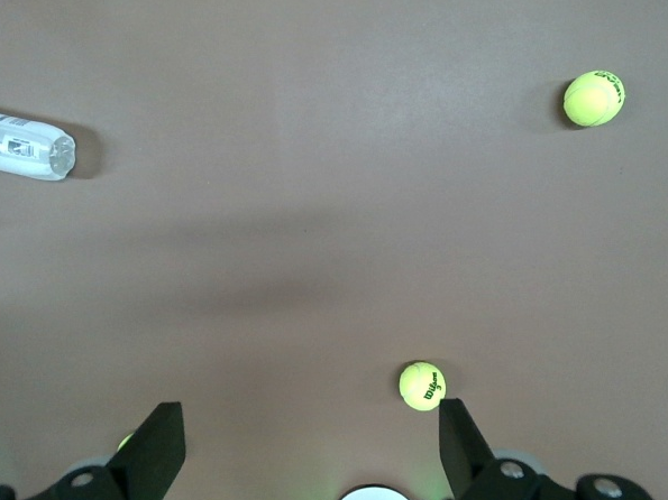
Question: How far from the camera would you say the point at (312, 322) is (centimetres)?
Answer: I'd say 66.8 centimetres.

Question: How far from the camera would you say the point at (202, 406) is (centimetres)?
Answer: Close to 71.2 centimetres.

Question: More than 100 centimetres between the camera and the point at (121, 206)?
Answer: No

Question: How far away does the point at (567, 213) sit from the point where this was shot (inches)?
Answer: Depth: 24.1 inches.

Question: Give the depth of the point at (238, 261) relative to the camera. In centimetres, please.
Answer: It's 65.1 centimetres away.

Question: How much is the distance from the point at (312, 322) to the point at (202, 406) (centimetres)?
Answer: Somewhere around 23.7 centimetres.

